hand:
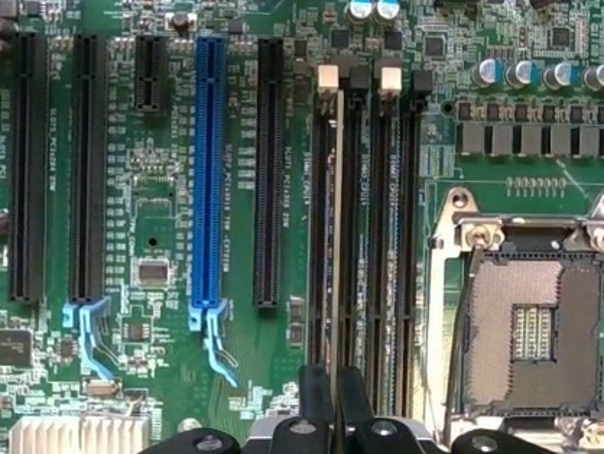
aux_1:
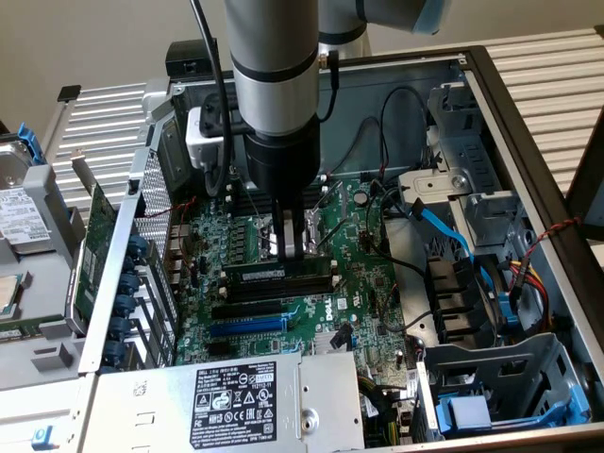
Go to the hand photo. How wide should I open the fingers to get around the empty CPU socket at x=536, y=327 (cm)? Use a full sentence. A grasp on the empty CPU socket at x=536, y=327 requires a jaw opening of about 4.8 cm.
